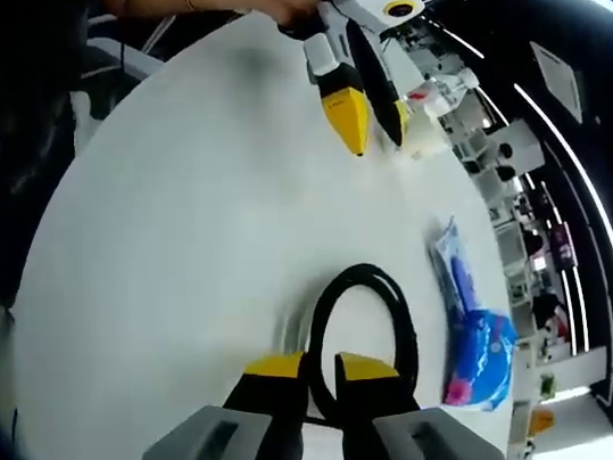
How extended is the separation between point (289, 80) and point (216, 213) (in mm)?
206

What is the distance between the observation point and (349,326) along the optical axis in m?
0.171

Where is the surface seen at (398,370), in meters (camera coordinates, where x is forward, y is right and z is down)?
(0.177, 0.081, 0.123)

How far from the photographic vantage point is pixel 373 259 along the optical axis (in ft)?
0.716

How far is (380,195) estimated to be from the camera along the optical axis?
270 mm

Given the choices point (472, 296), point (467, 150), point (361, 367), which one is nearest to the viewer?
point (361, 367)

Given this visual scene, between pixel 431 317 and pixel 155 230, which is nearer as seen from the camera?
pixel 155 230

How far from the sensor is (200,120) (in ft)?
0.515

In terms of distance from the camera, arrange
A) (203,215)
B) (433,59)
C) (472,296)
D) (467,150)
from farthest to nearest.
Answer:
1. (467,150)
2. (433,59)
3. (472,296)
4. (203,215)

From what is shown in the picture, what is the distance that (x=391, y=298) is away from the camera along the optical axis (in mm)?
201

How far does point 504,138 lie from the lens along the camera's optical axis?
11.841ft

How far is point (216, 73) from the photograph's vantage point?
0.184m

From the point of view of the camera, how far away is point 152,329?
0.312ft

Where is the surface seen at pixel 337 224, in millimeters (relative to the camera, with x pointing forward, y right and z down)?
(204, 26, -4)

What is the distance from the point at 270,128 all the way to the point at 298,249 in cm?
11.1

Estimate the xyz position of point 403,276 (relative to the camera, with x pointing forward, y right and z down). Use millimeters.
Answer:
(240, 103, 48)

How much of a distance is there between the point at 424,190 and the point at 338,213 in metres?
0.247

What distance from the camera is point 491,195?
2.393 metres

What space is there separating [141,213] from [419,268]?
0.283 meters

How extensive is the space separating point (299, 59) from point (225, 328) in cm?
35.3

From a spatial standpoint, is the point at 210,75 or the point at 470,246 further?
the point at 470,246

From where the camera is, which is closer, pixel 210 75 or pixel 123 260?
pixel 123 260

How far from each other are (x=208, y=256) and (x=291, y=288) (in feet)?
0.189
